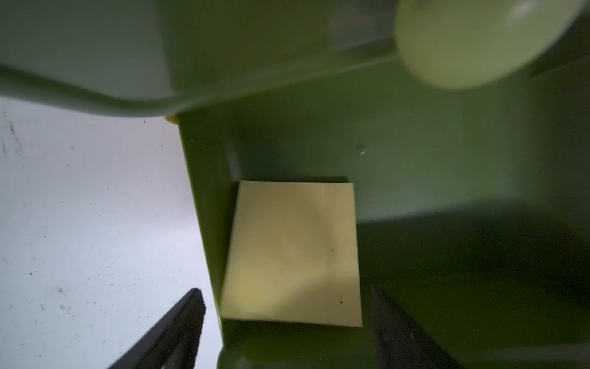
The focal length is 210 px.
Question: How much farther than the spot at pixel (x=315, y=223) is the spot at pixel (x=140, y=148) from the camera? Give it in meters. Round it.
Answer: It's 0.04m farther away.

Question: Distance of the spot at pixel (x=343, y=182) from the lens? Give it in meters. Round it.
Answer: Depth: 0.15m.

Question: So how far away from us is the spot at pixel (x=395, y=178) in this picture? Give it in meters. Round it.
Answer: 0.14m from the camera.

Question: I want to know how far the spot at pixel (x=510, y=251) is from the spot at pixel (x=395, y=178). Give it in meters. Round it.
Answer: Around 0.09m.

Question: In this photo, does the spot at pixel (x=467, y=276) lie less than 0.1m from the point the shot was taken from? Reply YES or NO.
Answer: NO

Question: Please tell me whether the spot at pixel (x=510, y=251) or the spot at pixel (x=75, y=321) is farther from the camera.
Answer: the spot at pixel (x=75, y=321)

